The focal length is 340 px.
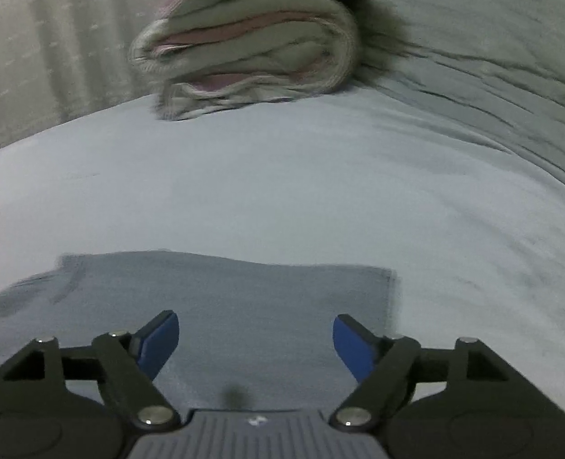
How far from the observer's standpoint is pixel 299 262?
0.788 feet

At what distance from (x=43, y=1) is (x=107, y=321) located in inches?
84.45

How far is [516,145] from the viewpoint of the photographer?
327mm

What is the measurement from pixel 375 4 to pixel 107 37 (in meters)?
1.600

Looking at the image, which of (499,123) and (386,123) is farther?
(386,123)

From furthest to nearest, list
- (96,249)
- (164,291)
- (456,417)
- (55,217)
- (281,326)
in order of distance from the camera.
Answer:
(55,217) > (96,249) > (164,291) > (281,326) > (456,417)

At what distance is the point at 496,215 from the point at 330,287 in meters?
0.163

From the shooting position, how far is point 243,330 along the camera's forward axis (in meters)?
0.192

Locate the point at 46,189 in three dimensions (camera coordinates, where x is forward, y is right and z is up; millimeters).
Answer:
(448, -380, 68)

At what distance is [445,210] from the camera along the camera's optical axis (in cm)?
26.6

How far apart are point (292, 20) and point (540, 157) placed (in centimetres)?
54.1

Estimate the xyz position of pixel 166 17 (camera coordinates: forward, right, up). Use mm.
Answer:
(532, -216, 414)

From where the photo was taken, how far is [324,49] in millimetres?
637

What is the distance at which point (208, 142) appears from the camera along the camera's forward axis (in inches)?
19.50

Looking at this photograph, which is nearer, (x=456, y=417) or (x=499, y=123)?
(x=456, y=417)

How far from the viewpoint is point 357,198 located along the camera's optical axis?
30.2cm

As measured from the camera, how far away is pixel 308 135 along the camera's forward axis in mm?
457

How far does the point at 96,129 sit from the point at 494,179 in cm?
84.9

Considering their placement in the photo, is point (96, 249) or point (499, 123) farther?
point (499, 123)

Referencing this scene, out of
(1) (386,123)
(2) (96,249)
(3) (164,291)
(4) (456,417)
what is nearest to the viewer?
(4) (456,417)

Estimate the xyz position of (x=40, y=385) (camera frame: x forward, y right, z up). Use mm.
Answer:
(53, -51, -34)

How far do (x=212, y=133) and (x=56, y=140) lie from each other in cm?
55.7

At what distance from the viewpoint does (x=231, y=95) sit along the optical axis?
650mm
